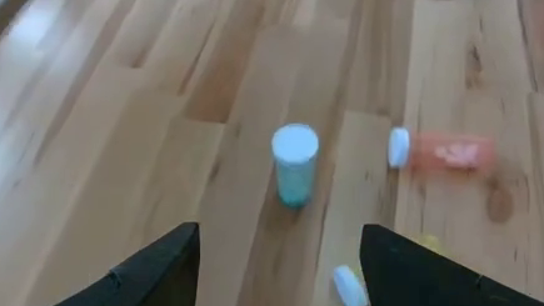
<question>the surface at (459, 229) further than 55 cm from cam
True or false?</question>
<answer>false</answer>
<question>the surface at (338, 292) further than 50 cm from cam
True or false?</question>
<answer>false</answer>
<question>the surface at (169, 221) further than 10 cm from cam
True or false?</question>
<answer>true</answer>
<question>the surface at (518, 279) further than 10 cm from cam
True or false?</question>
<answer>true</answer>
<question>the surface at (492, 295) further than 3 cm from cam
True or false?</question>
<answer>true</answer>
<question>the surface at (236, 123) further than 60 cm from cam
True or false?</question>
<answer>false</answer>
